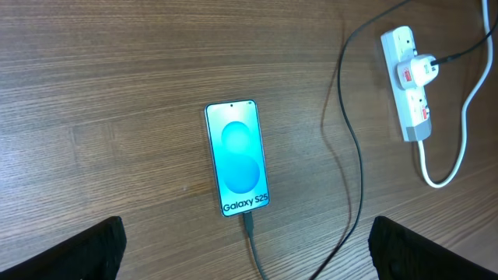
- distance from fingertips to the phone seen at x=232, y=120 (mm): 239
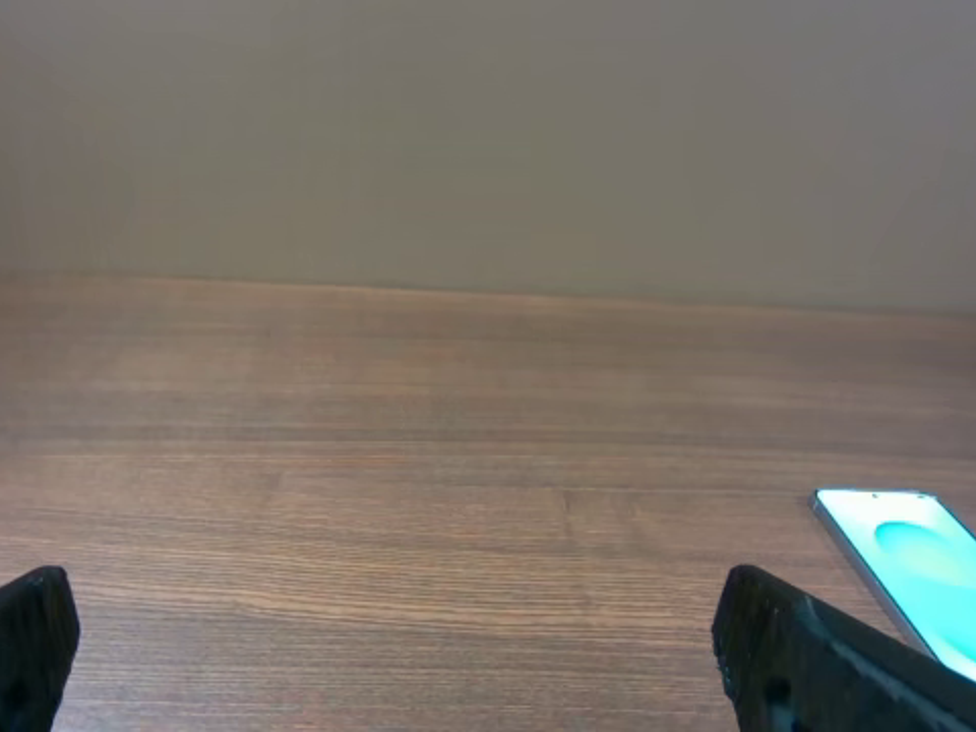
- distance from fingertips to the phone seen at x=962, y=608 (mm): 347
